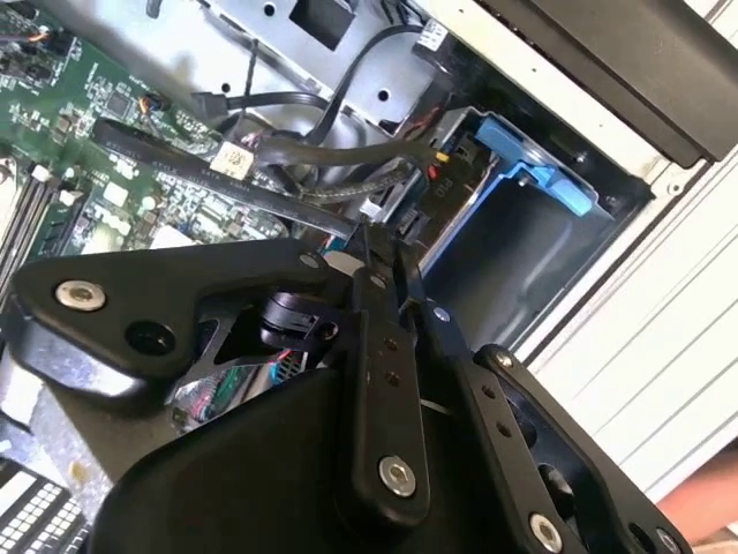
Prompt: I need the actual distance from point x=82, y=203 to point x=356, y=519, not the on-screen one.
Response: roughly 318 mm

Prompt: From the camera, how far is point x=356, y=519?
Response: roughly 60 mm

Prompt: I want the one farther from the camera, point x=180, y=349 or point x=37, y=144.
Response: point x=37, y=144

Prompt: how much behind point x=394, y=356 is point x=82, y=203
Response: roughly 213 mm

